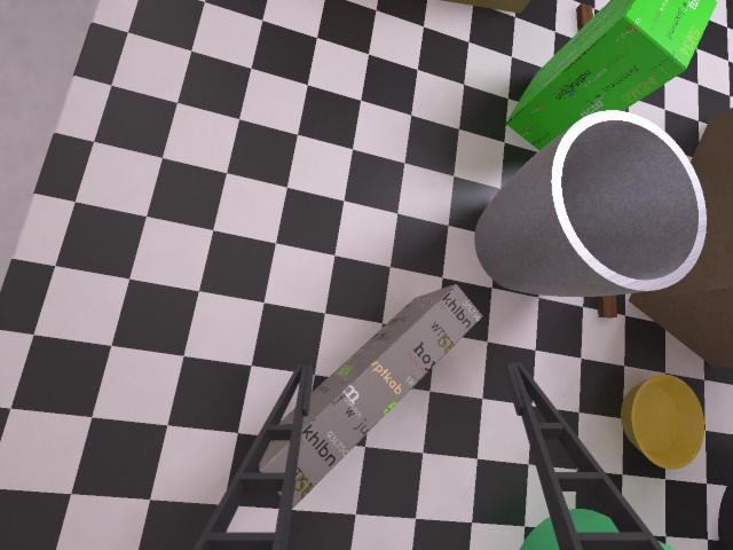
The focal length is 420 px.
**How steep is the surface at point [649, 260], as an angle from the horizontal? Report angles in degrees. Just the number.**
87

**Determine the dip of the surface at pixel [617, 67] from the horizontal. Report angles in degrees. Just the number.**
90

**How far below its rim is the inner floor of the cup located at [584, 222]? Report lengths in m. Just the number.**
0.088

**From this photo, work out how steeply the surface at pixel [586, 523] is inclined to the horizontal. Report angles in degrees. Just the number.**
90

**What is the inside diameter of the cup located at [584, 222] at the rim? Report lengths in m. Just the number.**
0.078

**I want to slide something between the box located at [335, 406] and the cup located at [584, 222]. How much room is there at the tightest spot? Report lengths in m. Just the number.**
0.038

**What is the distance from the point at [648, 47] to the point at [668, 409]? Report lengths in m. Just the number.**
0.228

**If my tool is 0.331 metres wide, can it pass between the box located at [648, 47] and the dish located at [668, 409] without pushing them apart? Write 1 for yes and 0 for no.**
0

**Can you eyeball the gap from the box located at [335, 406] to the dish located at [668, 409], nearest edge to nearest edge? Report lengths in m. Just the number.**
0.135

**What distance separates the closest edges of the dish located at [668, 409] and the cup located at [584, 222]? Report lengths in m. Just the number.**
0.081

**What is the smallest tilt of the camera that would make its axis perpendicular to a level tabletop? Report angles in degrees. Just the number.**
18

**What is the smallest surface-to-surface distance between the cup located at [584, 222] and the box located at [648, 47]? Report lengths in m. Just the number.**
0.028

